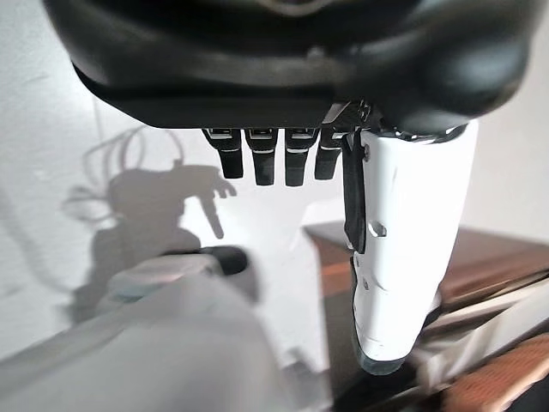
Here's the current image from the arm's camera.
Between the spot at (39, 90) and the spot at (530, 211), which is nearer the lens? spot at (39, 90)
Which has the larger distance to the camera, the spot at (492, 148) or the spot at (250, 285)? spot at (492, 148)
Compute the norm of the vector from the spot at (530, 211) to the spot at (177, 168). Give it in centimeters. A rough figure will do. Number only. 105
I need to know: is the spot at (25, 113) over 20 centimeters from the camera? Answer yes or no. Yes.
Can you tell how far the spot at (177, 168) is from the camera, in centimeters? A rough figure will do. Number only. 50
Give me the direct distance from the spot at (254, 216) to the spot at (25, 113). Give it in centimeters. A rough figure will do. Number only. 39
Checking: how far is the spot at (254, 216) from my camera right now, in centimeters? A rough figure will do. Number only. 54
